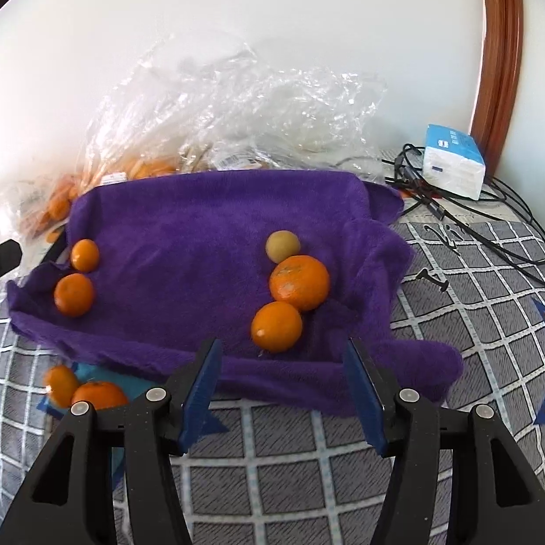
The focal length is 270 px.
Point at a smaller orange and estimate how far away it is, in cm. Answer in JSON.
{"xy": [277, 326], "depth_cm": 16.2}
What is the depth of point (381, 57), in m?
0.297
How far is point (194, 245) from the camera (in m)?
0.244
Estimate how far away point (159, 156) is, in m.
0.320
